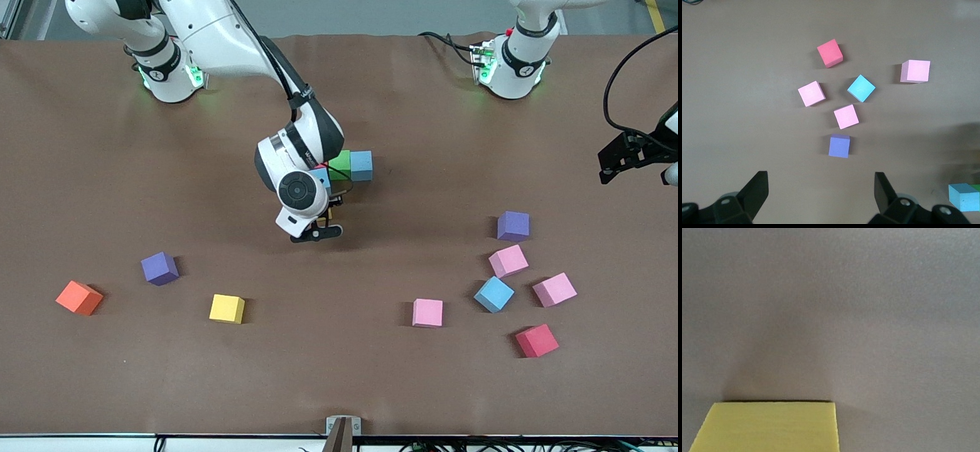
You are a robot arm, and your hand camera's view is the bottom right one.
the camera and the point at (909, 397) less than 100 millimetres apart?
No
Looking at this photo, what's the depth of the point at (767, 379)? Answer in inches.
6.4 inches
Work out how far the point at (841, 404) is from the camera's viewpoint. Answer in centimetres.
17.0 centimetres
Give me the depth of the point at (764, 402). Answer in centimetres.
16.3 centimetres
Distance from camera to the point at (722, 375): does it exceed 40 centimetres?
No
